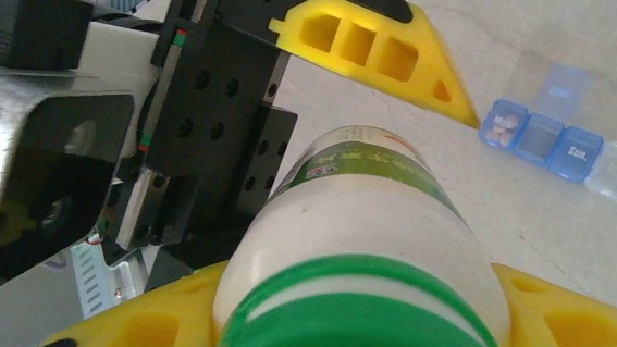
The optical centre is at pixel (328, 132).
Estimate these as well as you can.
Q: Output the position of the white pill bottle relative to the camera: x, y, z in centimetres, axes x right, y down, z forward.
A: [0.4, 1.8, 5.8]
